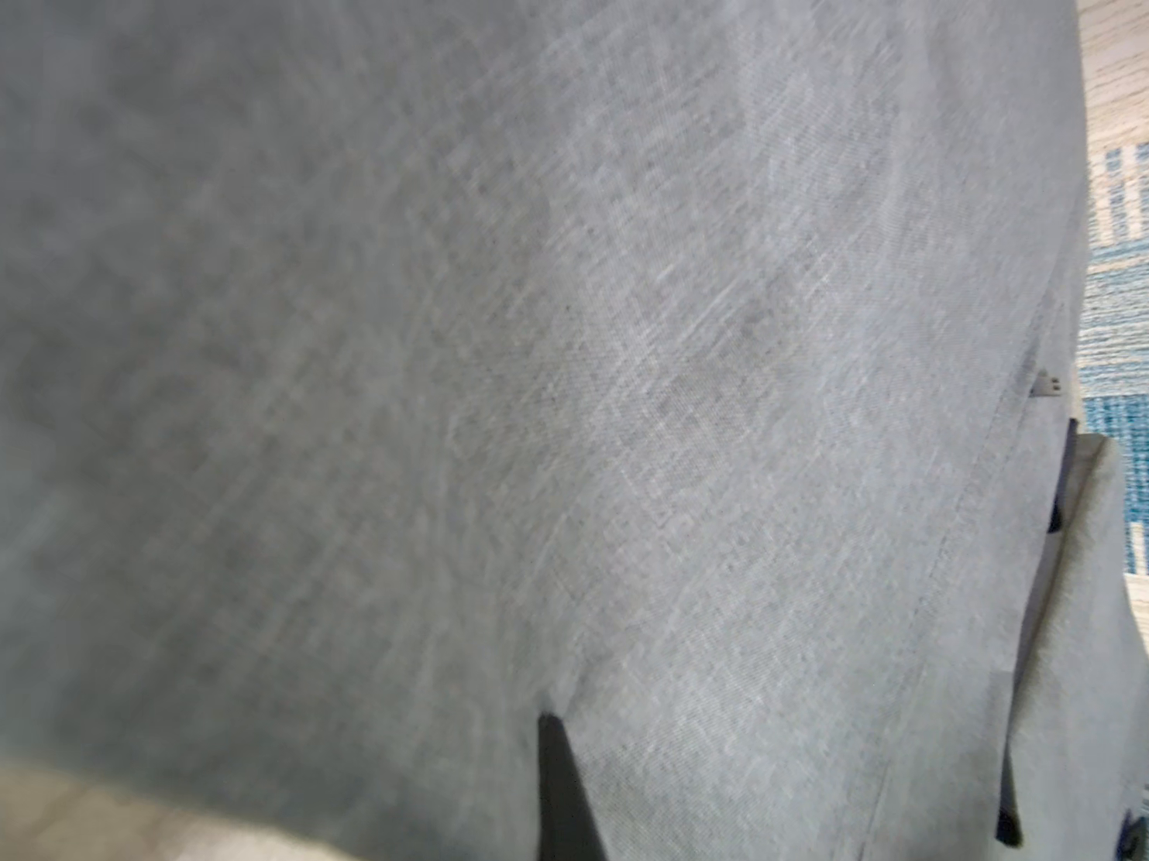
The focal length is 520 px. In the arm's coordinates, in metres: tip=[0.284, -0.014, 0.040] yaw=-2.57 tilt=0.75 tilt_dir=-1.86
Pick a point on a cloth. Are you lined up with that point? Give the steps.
Cloth: at (616, 414)
Going straight down, the gripper lands at: (536, 747)
Gap right in the image ≈ 0.017 m
Gap up in the image ≈ 0.057 m
Image right, in the arm's axes = (cos(yaw), sin(yaw)) = (cos(-2.57), sin(-2.57)) = (-0.841, -0.541)
Image up, in the arm's axes = (-sin(yaw), cos(yaw)) = (0.541, -0.841)
Move = gap right × image right + gap up × image up = 0.017 × (-0.841, -0.541) + 0.057 × (0.541, -0.841) = (0.017, -0.057) m
Target = tip + move = (0.284, -0.014) + (0.017, -0.057) = (0.301, -0.071) m
Distance to move = √(0.017² + (-0.057)²) = 0.059 m
Lined up (within 0.02 m)? 0.059 ≥ 0.02, so no
